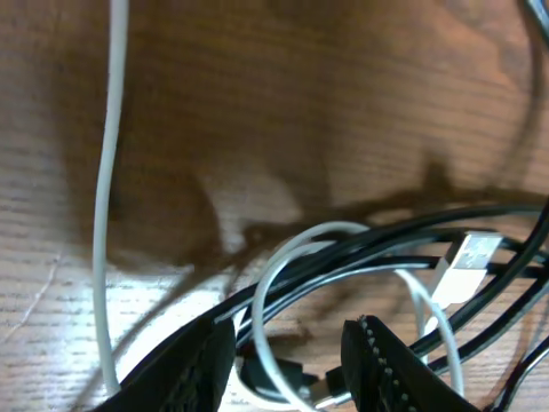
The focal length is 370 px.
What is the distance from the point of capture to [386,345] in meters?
0.078

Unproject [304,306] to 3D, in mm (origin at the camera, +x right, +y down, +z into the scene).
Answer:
(11, 35, 128)

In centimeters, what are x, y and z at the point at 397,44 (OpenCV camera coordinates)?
(3.6, -4.8, 10.8)

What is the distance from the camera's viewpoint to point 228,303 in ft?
0.346

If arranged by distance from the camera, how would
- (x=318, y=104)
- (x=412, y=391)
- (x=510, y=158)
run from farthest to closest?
1. (x=510, y=158)
2. (x=318, y=104)
3. (x=412, y=391)

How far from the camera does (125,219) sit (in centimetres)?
10.2

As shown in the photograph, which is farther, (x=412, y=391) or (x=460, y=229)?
(x=460, y=229)

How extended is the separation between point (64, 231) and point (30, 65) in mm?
41

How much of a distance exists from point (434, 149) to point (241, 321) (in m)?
0.084

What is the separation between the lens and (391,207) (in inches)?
4.92

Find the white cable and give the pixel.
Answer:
(269, 275)

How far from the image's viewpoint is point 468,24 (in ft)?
0.367

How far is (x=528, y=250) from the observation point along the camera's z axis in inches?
4.39

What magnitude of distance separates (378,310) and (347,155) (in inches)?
2.45

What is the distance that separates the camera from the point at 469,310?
0.379ft

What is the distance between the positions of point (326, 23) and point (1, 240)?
0.101 metres

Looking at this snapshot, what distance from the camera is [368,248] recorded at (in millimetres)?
113

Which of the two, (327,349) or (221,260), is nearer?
(221,260)

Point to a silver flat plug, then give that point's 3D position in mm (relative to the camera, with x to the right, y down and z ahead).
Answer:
[468, 254], at (56, 14, 104)
